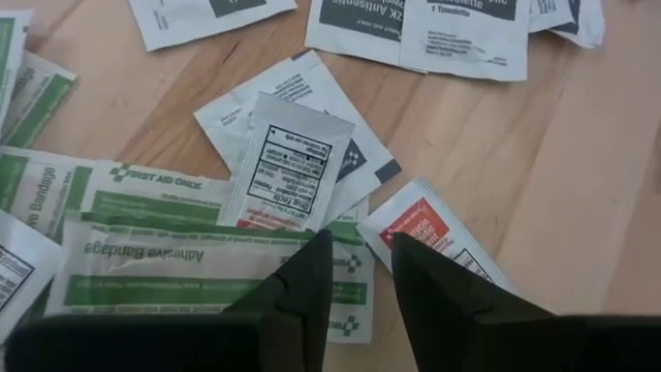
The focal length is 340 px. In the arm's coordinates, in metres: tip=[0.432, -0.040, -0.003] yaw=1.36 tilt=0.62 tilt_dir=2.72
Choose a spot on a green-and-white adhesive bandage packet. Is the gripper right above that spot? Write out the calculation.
Green-and-white adhesive bandage packet: at (148, 267)
Spot straight below the gripper: (361, 244)
Error right in the image: about -0.067 m
Error up in the image: about -0.007 m
Image right, in the arm's axes = (cos(yaw), sin(yaw)) = (cos(1.36), sin(1.36)) = (0.209, 0.978)
Image up, in the arm's axes = (-sin(yaw), cos(yaw)) = (-0.978, 0.209)
Move = error right * image right + error up * image up = -0.067 * (0.209, 0.978) + (-0.007) * (-0.978, 0.209) = (-0.007, -0.067) m
New position = tip + move = (0.432, -0.040) + (-0.007, -0.067) = (0.425, -0.107) m
Distance to move = sqrt((-0.007)^2 + (-0.067)^2) = 0.067 m
Lined up (within 0.02 m)? 0.067 >= 0.02, so no
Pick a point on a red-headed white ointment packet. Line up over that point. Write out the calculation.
Red-headed white ointment packet: at (416, 215)
Spot straight below the gripper: (361, 244)
Error right in the image: about 0.020 m
Error up in the image: about 0.010 m
Image right, in the arm's axes = (cos(yaw), sin(yaw)) = (cos(1.36), sin(1.36)) = (0.209, 0.978)
Image up, in the arm's axes = (-sin(yaw), cos(yaw)) = (-0.978, 0.209)
Move = error right * image right + error up * image up = 0.020 * (0.209, 0.978) + 0.010 * (-0.978, 0.209) = (-0.006, 0.022) m
New position = tip + move = (0.432, -0.040) + (-0.006, 0.022) = (0.426, -0.018) m
Distance to move = sqrt((-0.006)^2 + 0.022^2) = 0.023 m
Lined up before the move (within 0.02 m)? 0.023 >= 0.02, so no
